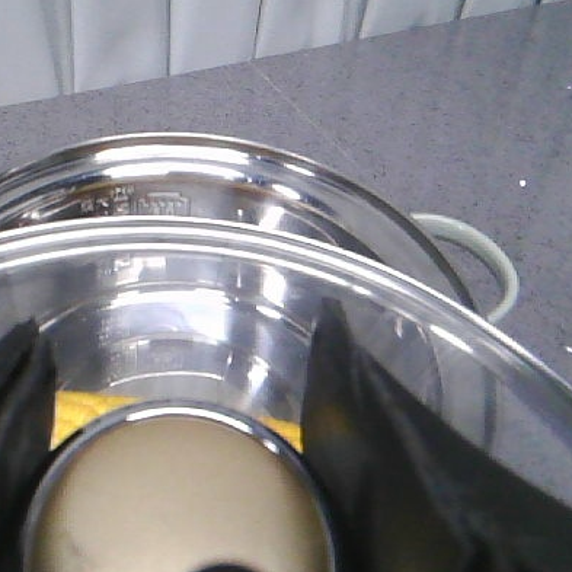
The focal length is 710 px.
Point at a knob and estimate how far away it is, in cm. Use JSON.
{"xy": [181, 517], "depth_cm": 9.5}
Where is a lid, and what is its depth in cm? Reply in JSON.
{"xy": [166, 342], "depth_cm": 20.6}
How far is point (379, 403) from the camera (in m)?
0.09
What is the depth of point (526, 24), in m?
0.80
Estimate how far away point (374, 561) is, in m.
0.09
